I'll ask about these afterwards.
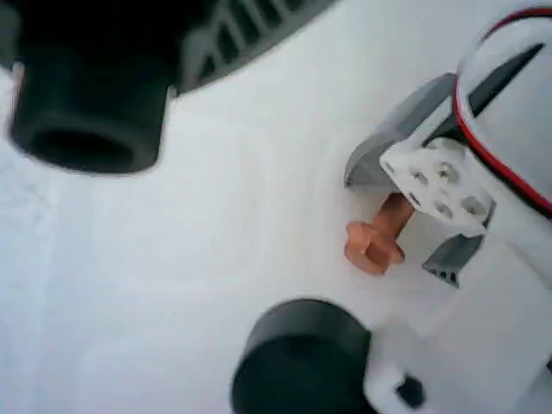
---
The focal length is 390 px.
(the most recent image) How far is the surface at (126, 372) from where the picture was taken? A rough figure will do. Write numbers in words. Twenty-eight centimetres
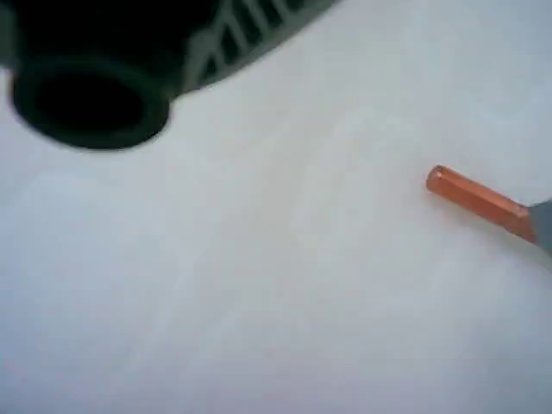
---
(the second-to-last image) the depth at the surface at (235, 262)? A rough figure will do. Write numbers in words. Twenty-eight centimetres
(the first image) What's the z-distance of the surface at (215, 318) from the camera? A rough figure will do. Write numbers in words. Twenty-eight centimetres
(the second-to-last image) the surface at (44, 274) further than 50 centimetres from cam No
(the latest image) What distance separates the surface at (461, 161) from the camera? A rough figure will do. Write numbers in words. Twenty-five centimetres
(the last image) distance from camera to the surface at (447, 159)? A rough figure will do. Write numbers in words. Twenty-five centimetres
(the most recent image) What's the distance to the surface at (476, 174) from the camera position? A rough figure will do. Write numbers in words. Twenty-five centimetres
